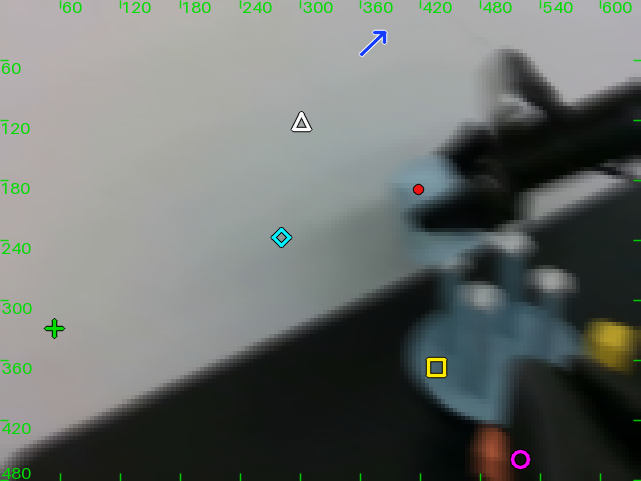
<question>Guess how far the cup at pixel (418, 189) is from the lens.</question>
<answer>51 centimetres</answer>
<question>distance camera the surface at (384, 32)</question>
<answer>63 centimetres</answer>
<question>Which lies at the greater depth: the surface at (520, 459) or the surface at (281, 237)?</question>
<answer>the surface at (281, 237)</answer>
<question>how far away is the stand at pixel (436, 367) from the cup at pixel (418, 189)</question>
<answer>25 centimetres</answer>
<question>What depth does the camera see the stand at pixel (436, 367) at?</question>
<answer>67 centimetres</answer>
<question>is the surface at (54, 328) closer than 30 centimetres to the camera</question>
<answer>no</answer>
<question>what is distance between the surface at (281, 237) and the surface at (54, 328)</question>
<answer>25 centimetres</answer>
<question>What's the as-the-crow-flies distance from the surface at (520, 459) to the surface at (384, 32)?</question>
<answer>58 centimetres</answer>
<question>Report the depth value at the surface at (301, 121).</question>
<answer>63 centimetres</answer>
